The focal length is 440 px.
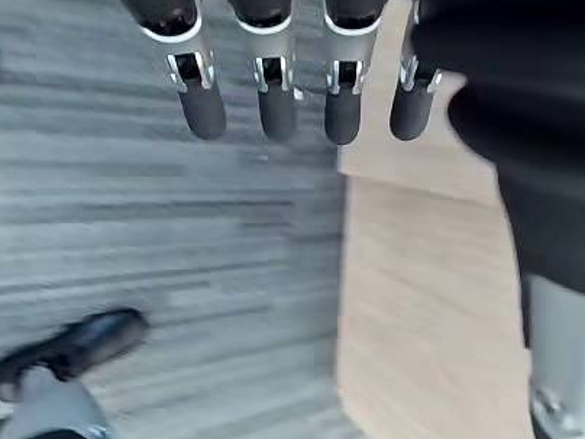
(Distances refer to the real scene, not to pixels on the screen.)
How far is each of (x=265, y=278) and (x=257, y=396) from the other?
21.2 centimetres

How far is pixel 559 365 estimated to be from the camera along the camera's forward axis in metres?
0.06

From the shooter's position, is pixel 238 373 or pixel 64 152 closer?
pixel 64 152

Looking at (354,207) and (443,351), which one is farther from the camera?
(354,207)

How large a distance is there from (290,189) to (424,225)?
0.23 metres

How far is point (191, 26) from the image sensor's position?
11.1cm

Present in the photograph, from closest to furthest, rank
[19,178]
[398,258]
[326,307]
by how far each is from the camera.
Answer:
1. [19,178]
2. [398,258]
3. [326,307]

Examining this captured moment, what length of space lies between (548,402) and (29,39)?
0.64m

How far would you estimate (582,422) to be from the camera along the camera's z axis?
0.204 feet

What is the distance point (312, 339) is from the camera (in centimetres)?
80.6

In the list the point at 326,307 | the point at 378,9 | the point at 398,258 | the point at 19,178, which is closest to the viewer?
the point at 378,9

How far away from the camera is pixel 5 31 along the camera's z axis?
1.741 ft

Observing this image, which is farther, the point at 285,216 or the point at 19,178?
the point at 285,216

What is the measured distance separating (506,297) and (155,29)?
0.51 meters

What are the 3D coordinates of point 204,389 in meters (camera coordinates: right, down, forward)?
(-0.140, 0.274, 0.732)

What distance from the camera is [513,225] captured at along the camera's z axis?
5.9 cm

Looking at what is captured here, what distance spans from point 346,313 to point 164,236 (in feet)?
1.22

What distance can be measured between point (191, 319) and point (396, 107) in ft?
1.99

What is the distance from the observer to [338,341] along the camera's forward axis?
0.83m

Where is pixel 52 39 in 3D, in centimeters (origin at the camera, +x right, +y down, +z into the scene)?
(-28.6, -21.6, 55.1)

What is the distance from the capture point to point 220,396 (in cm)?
74.7

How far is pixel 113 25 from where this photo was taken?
57.3cm

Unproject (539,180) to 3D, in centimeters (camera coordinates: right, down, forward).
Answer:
(2.9, -0.5, 4.9)
